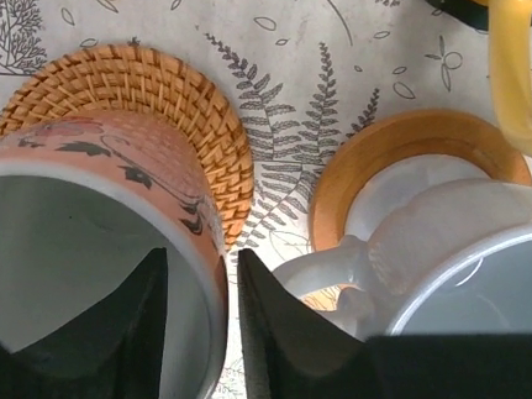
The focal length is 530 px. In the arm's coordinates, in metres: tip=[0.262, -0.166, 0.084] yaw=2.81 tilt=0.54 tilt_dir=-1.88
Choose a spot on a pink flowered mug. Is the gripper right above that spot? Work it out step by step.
Pink flowered mug: pixel (11, 240)
Where the gripper would land: (204, 254)
Gap right in the image ≈ -0.059 m
Gap up in the image ≈ -0.002 m
Image right, in the arm's axes = (cos(yaw), sin(yaw)) = (cos(2.81), sin(2.81)) = (-0.946, 0.326)
Image up, in the arm's axes = (-sin(yaw), cos(yaw)) = (-0.326, -0.946)
Move = gap right × image right + gap up × image up = -0.059 × (-0.946, 0.326) + (-0.002) × (-0.326, -0.946) = (0.056, -0.017) m
Target = tip + move = (0.262, -0.166) + (0.056, -0.017) = (0.318, -0.183) m
Length of the move = √(0.056² + (-0.017)²) = 0.059 m
Lined up (within 0.02 m)? 0.059 ≥ 0.02, so no
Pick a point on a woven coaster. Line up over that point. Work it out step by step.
Woven coaster: pixel (110, 77)
Where the gripper would land: (204, 254)
Gap right in the image ≈ -0.037 m
Gap up in the image ≈ 0.040 m
Image right, in the arm's axes = (cos(yaw), sin(yaw)) = (cos(2.81), sin(2.81)) = (-0.946, 0.326)
Image up, in the arm's axes = (-sin(yaw), cos(yaw)) = (-0.326, -0.946)
Move = gap right × image right + gap up × image up = -0.037 × (-0.946, 0.326) + 0.040 × (-0.326, -0.946) = (0.022, -0.050) m
Target = tip + move = (0.262, -0.166) + (0.022, -0.050) = (0.284, -0.216) m
Length of the move = √(0.022² + (-0.050)²) = 0.055 m
Already lined up (within 0.02 m)? 0.055 ≥ 0.02, so no
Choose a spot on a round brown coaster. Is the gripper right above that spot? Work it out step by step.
Round brown coaster: pixel (426, 131)
Where the gripper would land: (204, 254)
Gap right in the image ≈ 0.084 m
Gap up in the image ≈ 0.020 m
Image right, in the arm's axes = (cos(yaw), sin(yaw)) = (cos(2.81), sin(2.81)) = (-0.946, 0.326)
Image up, in the arm's axes = (-sin(yaw), cos(yaw)) = (-0.326, -0.946)
Move = gap right × image right + gap up × image up = 0.084 × (-0.946, 0.326) + 0.020 × (-0.326, -0.946) = (-0.086, 0.008) m
Target = tip + move = (0.262, -0.166) + (-0.086, 0.008) = (0.176, -0.158) m
Length of the move = √((-0.086)² + 0.008²) = 0.086 m
Lined up (within 0.02 m)? 0.086 ≥ 0.02, so no
